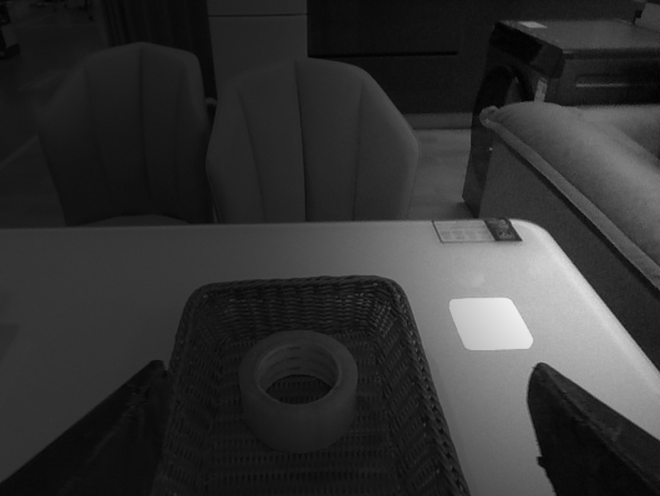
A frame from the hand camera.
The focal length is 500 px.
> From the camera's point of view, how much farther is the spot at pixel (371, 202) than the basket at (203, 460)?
My estimate is 71.3cm.
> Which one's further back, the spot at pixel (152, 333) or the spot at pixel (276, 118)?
The spot at pixel (276, 118) lies farther out.
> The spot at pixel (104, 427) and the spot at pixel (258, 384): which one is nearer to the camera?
I'd say the spot at pixel (104, 427).
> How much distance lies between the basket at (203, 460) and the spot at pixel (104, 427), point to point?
Roughly 39.2cm.
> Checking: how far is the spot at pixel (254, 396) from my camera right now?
Estimated at 42.7cm.
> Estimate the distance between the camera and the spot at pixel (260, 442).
It's about 44.8cm away.
